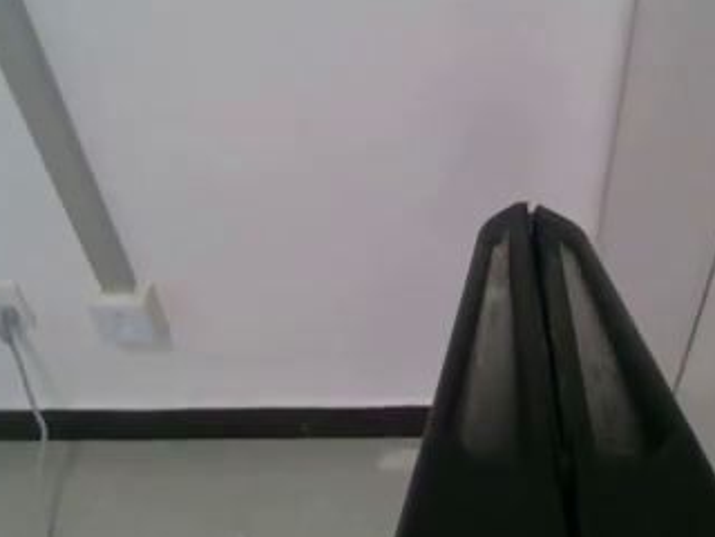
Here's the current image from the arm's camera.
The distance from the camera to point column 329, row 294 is 779 mm.
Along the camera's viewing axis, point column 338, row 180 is 681 mm out.
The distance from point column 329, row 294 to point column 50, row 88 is 314 mm.
